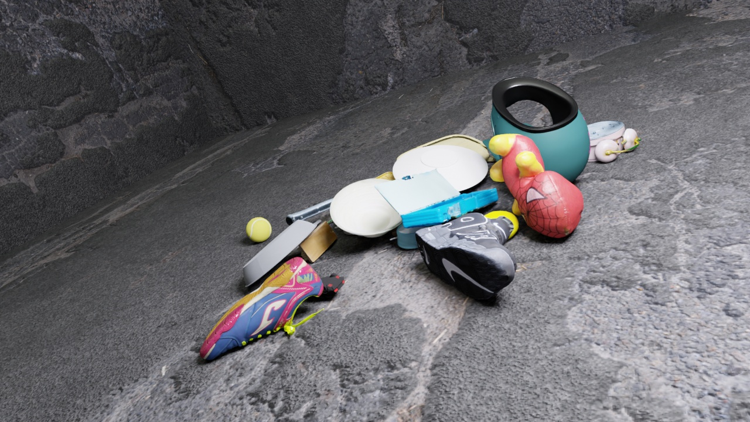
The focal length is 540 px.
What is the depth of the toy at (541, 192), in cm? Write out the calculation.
Opposite edges: (489, 140), (573, 230)
Physical size: about 22.0 cm
Size in the image = sqrt((573 - 489)^2 + (230 - 140)^2) = 123 px
Distance from the camera = focal length * physical size / size in the image = 540 * 22.0 / 123 = 96.6 cm
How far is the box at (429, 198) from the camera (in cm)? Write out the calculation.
Opposite edges: (398, 213), (496, 189)
Physical size: about 20.7 cm
Size in the image = sqrt((496 - 398)^2 + (213 - 189)^2) = 101 px
Distance from the camera = focal length * physical size / size in the image = 540 * 20.7 / 101 = 110.7 cm
